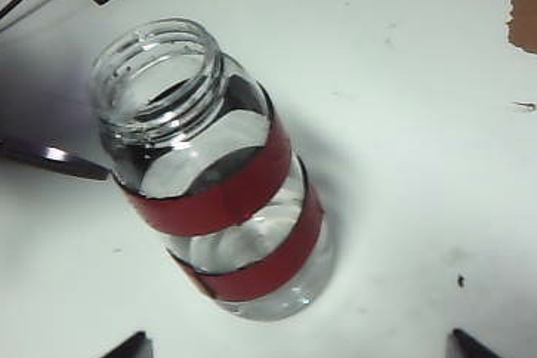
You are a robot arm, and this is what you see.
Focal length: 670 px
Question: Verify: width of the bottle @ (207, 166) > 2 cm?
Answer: Yes

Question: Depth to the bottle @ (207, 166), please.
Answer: 22.5 cm

